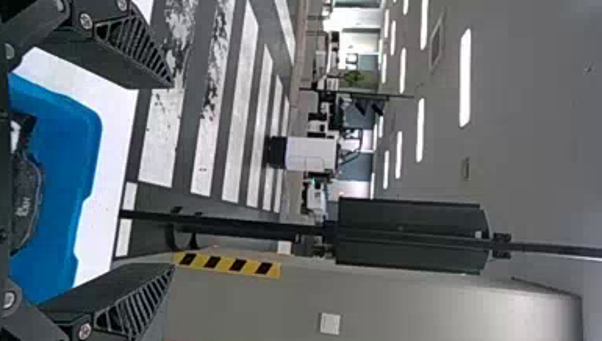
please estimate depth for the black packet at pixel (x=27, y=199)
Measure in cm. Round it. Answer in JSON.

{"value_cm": 39}

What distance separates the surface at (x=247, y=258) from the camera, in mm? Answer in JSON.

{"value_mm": 2467}

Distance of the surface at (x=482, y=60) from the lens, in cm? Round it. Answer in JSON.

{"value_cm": 409}

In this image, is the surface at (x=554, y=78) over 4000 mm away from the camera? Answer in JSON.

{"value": false}

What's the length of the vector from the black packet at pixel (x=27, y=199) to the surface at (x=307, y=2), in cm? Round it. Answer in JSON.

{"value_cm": 799}

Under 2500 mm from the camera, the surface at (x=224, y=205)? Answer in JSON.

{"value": false}

